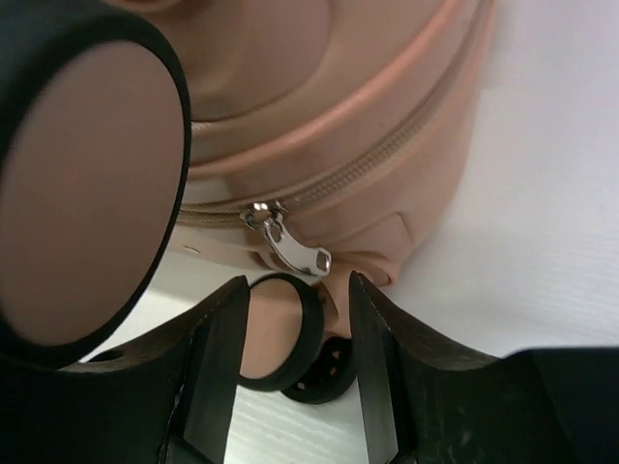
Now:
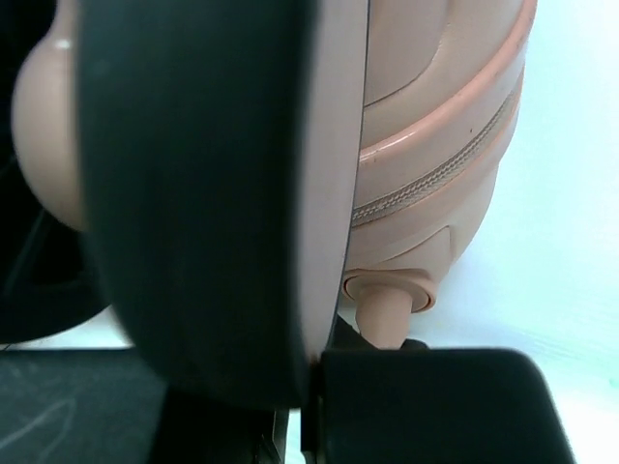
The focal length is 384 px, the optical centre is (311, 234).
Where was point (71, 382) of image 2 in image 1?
on the gripper
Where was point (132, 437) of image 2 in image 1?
on the gripper
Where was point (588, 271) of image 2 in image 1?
[518, 252]
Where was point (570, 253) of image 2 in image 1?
[501, 235]
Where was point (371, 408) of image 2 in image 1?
on the gripper
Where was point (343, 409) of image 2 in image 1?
on the gripper
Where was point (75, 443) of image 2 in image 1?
on the gripper
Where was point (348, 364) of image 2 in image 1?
on the gripper
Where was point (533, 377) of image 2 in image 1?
on the gripper
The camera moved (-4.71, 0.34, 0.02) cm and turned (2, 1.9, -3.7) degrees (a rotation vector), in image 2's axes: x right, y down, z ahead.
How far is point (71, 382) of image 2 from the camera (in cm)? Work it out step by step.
Same point in image 1: it moves with the camera, so can't triangulate
Depth by eye: about 3.3 cm
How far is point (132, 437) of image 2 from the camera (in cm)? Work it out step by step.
Same point in image 1: it moves with the camera, so can't triangulate
Depth by eye: about 3.0 cm
